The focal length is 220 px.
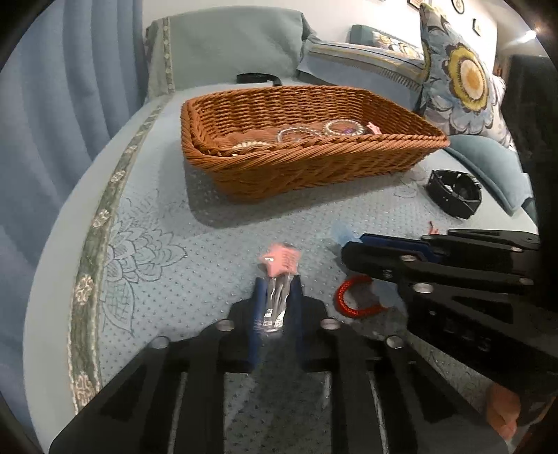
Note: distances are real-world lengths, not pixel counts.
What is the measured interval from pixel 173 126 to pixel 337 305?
39.1cm

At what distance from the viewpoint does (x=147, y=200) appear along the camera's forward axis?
184 millimetres

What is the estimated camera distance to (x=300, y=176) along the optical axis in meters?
0.17

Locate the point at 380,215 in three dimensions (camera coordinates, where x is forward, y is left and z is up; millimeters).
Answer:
(174, -89, 14)

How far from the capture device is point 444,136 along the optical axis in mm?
181

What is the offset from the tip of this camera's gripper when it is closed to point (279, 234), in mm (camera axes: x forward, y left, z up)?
(26, -1, 32)

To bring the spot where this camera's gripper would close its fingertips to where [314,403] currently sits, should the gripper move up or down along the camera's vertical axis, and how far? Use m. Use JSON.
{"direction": "down", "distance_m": 0.053}

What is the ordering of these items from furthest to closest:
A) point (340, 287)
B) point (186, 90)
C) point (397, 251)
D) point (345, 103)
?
point (186, 90), point (345, 103), point (340, 287), point (397, 251)

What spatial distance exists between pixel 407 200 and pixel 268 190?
142 mm

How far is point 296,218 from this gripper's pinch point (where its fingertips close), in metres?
0.06

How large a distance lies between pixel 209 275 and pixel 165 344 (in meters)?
0.07

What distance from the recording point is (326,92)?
0.27m

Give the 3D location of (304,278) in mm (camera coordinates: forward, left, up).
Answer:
(133, -16, -30)

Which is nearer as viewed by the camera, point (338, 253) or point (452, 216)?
point (338, 253)

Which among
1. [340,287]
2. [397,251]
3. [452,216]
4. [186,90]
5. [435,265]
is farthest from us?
[186,90]

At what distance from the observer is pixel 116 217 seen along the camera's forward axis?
16.9 centimetres

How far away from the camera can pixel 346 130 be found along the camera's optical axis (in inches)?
8.81

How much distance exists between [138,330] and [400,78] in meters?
0.72

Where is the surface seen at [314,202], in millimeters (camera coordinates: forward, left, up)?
(181, -30, 25)

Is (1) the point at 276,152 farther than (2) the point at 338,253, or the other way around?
(2) the point at 338,253

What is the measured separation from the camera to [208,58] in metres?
0.71

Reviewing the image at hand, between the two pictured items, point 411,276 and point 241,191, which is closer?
point 411,276

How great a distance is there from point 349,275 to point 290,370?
7.1cm

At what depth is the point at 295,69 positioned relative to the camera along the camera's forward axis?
85.0cm

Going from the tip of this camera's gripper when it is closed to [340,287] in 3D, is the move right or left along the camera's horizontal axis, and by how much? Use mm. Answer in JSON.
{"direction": "right", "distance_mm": 38}

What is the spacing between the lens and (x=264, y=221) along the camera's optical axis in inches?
6.49

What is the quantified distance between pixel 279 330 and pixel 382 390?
0.07 meters
